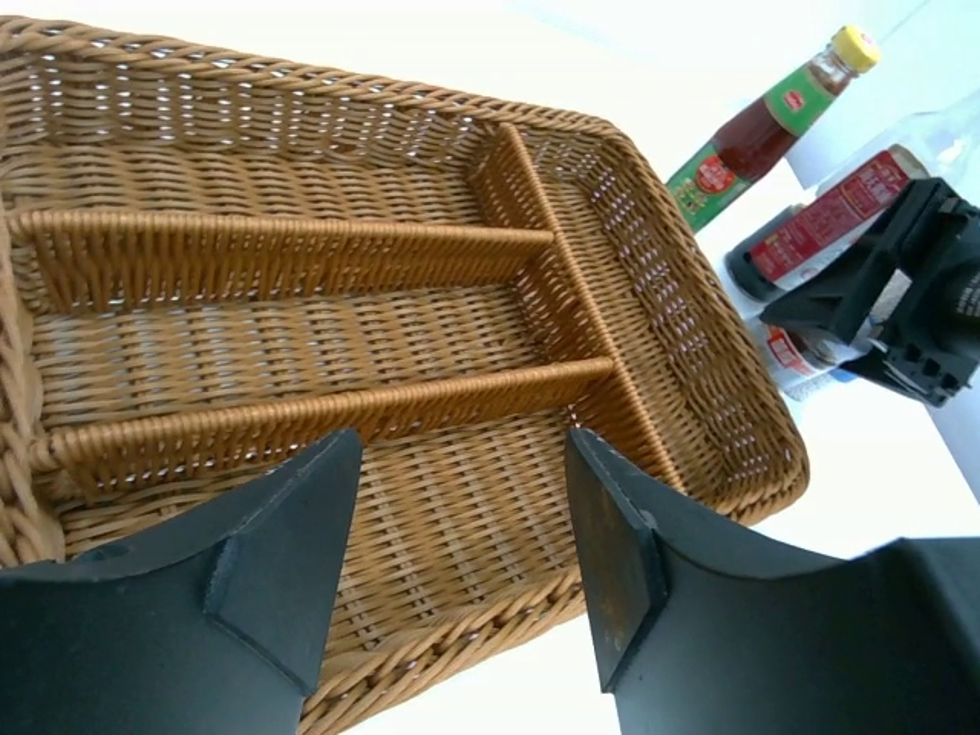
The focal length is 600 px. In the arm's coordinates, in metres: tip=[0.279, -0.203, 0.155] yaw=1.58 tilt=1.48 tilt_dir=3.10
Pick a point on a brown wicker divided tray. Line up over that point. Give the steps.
Brown wicker divided tray: pixel (264, 253)
Spot straight below the gripper: (311, 570)
Gap right in the picture ≈ -0.052 m
Gap up in the picture ≈ 0.119 m
Picture right, in the arm's axes = (cos(yaw), sin(yaw)) = (cos(1.58), sin(1.58)) = (-0.009, 1.000)
Picture up, in the arm's axes = (-sin(yaw), cos(yaw)) = (-1.000, -0.009)
Move = gap right × picture right + gap up × picture up = -0.052 × (-0.009, 1.000) + 0.119 × (-1.000, -0.009) = (-0.119, -0.053) m
Goal = tip + move = (0.279, -0.203) + (-0.119, -0.053) = (0.160, -0.256) m
Distance to move = √((-0.119)² + (-0.053)²) = 0.130 m
Lined up before the move (within 0.02 m)? 0.130 ≥ 0.02, so no
